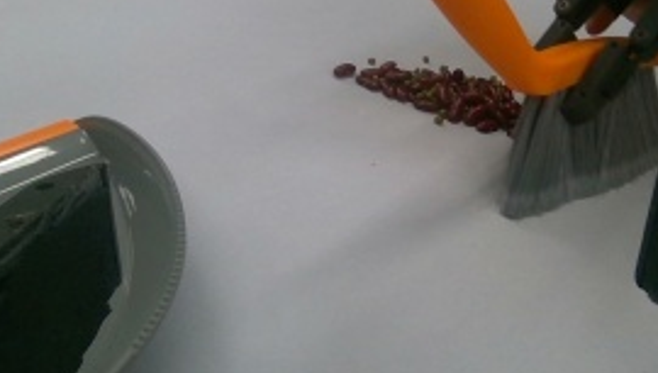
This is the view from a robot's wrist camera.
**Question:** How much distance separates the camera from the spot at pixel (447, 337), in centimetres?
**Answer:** Its depth is about 19.9 centimetres.

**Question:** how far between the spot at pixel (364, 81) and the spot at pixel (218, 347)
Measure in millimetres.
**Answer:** Estimated: 195 millimetres.

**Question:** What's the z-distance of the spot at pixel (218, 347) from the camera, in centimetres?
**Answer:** Somewhere near 18.2 centimetres.

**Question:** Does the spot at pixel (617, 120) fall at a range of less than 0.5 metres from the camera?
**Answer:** yes

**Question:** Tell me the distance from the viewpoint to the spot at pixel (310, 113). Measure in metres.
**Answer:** The depth is 0.294 metres.

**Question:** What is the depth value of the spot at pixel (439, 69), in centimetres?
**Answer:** It's 35.1 centimetres away.

